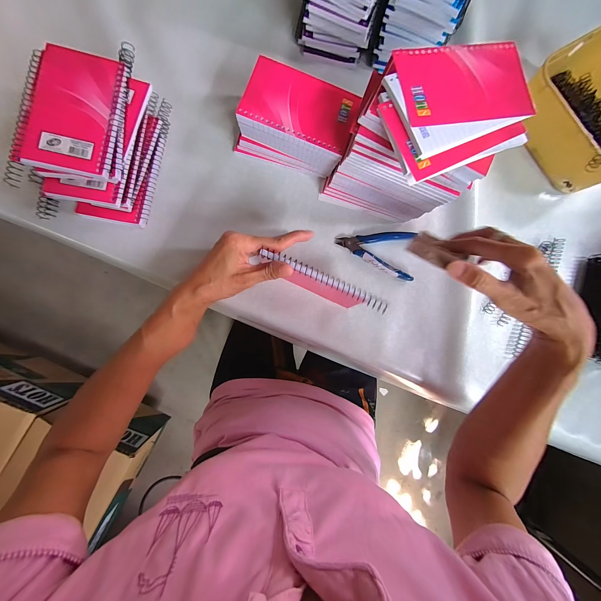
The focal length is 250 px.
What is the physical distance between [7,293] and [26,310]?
0.093m

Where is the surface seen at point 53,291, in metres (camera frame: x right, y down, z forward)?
(-1.061, -0.038, 1.084)

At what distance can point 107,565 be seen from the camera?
16.3cm

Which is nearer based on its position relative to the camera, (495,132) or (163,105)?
(495,132)

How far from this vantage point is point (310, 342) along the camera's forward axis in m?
0.357

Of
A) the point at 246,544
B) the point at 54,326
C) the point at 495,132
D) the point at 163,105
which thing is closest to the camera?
the point at 246,544

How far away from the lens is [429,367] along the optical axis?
35.5cm

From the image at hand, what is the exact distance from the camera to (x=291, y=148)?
0.317 meters

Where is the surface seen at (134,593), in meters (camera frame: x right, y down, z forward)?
(-0.096, 0.169, 0.146)

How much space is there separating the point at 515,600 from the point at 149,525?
0.270 metres

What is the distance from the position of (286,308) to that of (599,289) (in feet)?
1.514

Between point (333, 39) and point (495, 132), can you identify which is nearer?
point (495, 132)

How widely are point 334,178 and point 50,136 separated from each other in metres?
0.317

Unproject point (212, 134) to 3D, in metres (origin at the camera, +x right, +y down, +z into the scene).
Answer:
(-0.126, -0.236, 0.359)

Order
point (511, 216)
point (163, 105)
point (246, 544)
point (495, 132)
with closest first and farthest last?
point (246, 544) → point (495, 132) → point (163, 105) → point (511, 216)

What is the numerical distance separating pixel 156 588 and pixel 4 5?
2.348ft

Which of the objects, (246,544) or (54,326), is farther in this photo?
(54,326)

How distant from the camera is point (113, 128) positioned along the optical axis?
11.09 inches

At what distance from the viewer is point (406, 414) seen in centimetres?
121.8

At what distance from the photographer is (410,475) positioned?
1196mm

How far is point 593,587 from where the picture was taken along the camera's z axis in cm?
80.0

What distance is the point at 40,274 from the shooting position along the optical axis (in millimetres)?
1065

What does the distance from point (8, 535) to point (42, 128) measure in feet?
1.195
